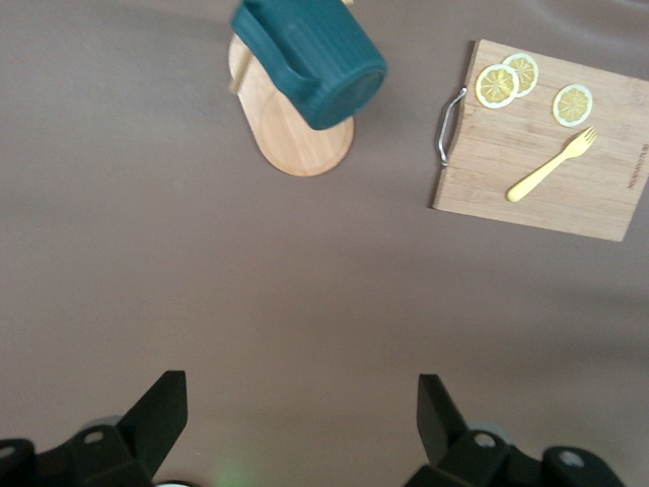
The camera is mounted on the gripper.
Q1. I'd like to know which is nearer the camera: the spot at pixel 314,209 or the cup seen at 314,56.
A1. The cup seen at 314,56.

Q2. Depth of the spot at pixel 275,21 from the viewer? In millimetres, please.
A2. ~273 millimeters.

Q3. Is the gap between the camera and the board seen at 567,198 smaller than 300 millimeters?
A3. No.

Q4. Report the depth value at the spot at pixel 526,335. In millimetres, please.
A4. ~686 millimeters.

